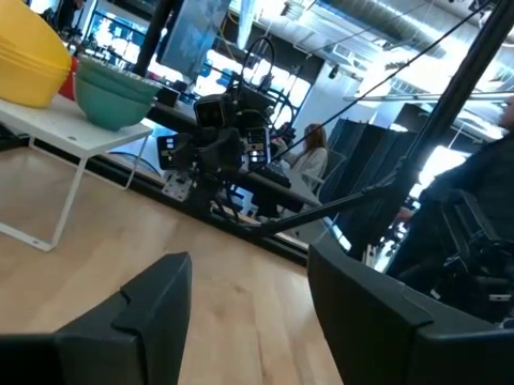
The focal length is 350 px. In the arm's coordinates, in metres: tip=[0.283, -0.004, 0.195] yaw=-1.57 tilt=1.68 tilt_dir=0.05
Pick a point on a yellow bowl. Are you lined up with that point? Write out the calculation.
Yellow bowl: at (27, 87)
Spot straight below the gripper: below the picture
Error right in the picture ≈ -0.236 m
Error up in the picture ≈ 0.308 m
Picture right, in the arm's axes = (cos(yaw), sin(yaw)) = (cos(-1.57), sin(-1.57)) = (0.001, -1.000)
Picture up, in the arm's axes = (-sin(yaw), cos(yaw)) = (1.000, 0.001)
Move = error right · picture right + error up · picture up = -0.236 · (0.001, -1.000) + 0.308 · (1.000, 0.001) = (0.308, 0.236) m
New position = tip + move = (0.283, -0.004) + (0.308, 0.236) = (0.591, 0.232) m
Length of the move = √(0.308² + 0.236²) = 0.388 m
Lined up (within 0.02 m)? 0.388 ≥ 0.02, so no
